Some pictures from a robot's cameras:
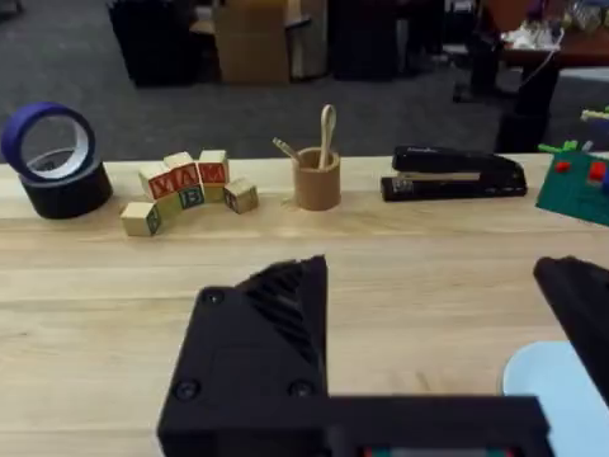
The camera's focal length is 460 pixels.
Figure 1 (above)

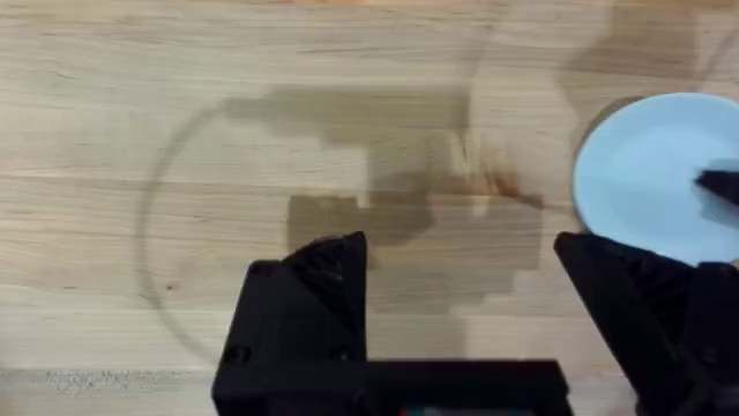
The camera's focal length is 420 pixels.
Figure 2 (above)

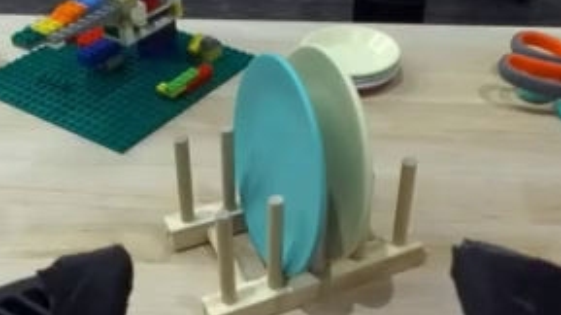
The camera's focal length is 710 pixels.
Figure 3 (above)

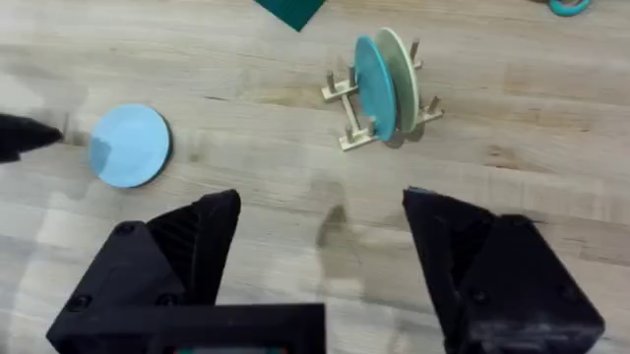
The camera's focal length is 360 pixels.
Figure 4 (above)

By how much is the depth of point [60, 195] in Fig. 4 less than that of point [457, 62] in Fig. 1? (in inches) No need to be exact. 113 inches
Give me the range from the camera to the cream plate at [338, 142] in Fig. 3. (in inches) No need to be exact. 14 inches
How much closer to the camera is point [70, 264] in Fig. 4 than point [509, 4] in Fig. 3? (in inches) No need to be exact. 85 inches
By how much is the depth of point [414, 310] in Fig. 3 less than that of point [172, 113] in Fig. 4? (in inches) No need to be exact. 5 inches
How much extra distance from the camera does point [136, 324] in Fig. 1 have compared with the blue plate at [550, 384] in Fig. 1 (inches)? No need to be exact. 3 inches
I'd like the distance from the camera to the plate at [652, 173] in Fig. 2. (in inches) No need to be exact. 12 inches
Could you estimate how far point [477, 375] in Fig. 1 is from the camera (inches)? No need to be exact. 15 inches
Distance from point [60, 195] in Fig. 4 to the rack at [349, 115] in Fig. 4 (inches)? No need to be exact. 16 inches
